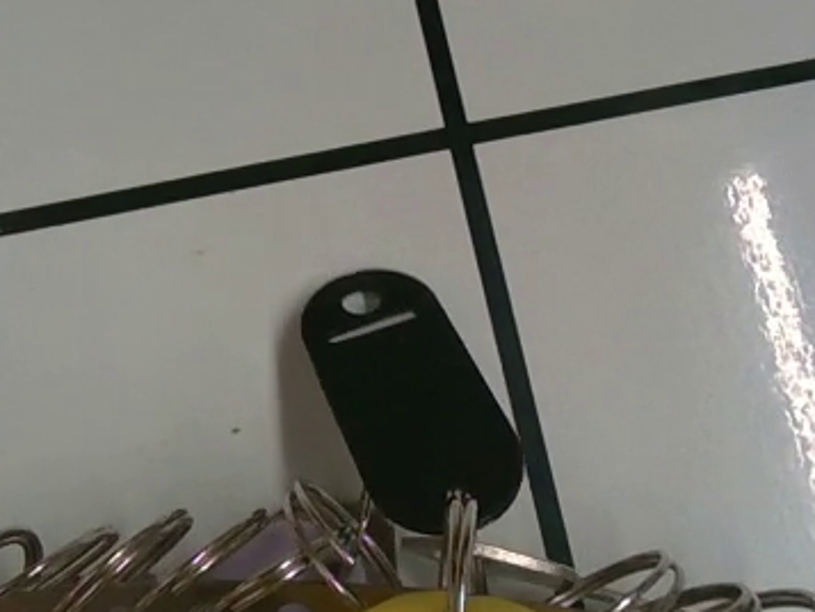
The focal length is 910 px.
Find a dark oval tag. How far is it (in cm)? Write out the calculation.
Location: (407, 389)
Endpoints: (343, 435), (478, 368)
Size in pixels = √((478 − 343)² + (435 − 368)²) = 151 px
True size ≈ 2.2 cm
Depth = focal length × true size ÷ size in pixels = 910 × 2.2 ÷ 151 = 13.3 cm
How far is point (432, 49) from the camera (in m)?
0.15
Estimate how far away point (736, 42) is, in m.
0.16
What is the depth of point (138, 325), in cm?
14.4
